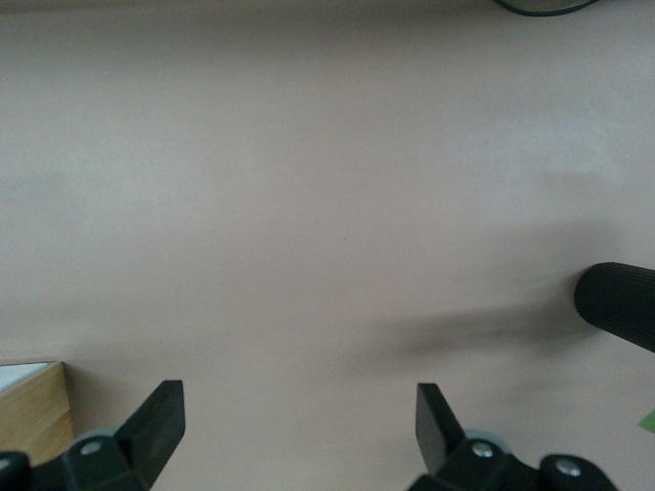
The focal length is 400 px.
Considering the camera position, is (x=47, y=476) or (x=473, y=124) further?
(x=473, y=124)

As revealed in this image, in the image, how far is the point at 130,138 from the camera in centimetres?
55.0

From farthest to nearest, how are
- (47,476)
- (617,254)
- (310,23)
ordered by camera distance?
(617,254) → (310,23) → (47,476)

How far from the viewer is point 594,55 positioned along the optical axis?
1.788 feet

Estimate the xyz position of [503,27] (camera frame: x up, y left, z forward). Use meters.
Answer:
(0.303, -0.238, 0.540)

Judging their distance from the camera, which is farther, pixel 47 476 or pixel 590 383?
pixel 590 383

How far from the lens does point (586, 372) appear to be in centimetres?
59.0

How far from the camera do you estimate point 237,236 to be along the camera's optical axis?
56.6cm

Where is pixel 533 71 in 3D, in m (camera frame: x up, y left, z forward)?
(0.245, -0.283, 0.546)

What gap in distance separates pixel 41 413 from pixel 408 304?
1.740 feet

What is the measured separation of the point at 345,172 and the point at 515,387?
0.409 metres

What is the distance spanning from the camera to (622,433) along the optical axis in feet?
1.966

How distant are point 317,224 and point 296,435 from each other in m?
0.321

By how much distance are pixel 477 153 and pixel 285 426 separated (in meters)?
0.489

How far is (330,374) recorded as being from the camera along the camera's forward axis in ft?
1.927

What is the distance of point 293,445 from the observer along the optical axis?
59.8 cm

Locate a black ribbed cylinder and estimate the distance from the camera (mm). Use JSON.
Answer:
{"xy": [620, 305], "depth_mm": 492}

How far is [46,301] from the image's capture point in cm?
57.2
